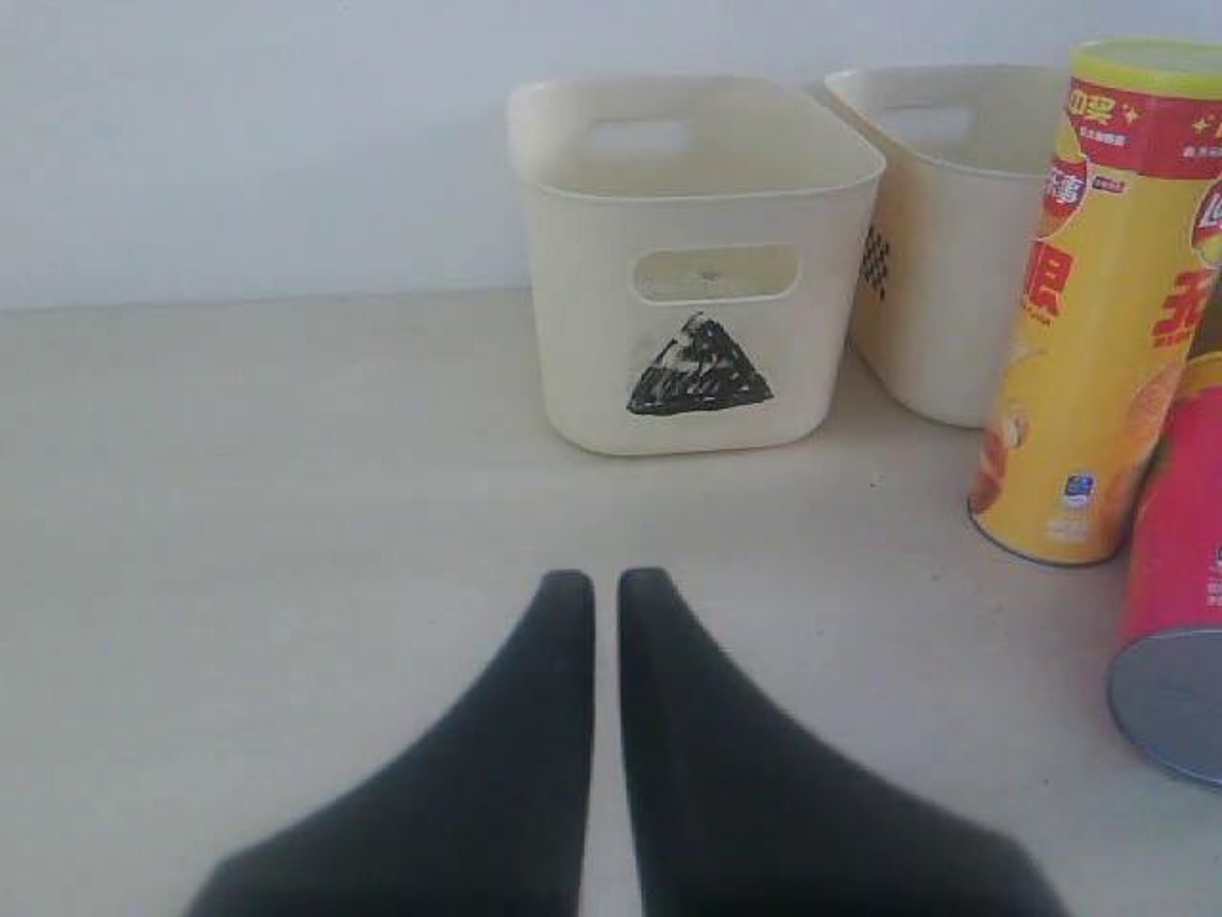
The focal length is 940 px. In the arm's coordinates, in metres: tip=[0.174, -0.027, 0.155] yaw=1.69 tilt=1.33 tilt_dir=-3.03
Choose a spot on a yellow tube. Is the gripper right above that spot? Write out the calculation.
Yellow tube: pixel (1098, 308)
Going straight down, the gripper lands: below the picture
Offset right in the picture ≈ 0.184 m
Offset up in the picture ≈ 0.231 m
Picture right, in the arm's axes = (cos(yaw), sin(yaw)) = (cos(1.69), sin(1.69)) = (-0.119, 0.993)
Picture up, in the arm's axes = (-sin(yaw), cos(yaw)) = (-0.993, -0.119)
Move = offset right × picture right + offset up × picture up = 0.184 × (-0.119, 0.993) + 0.231 × (-0.993, -0.119) = (-0.251, 0.155) m
Goal = tip + move = (0.174, -0.027) + (-0.251, 0.155) = (-0.077, 0.128) m
Length of the move = √((-0.251)² + 0.155²) = 0.295 m
Lined up (within 0.02 m)? 0.295 ≥ 0.02, so no
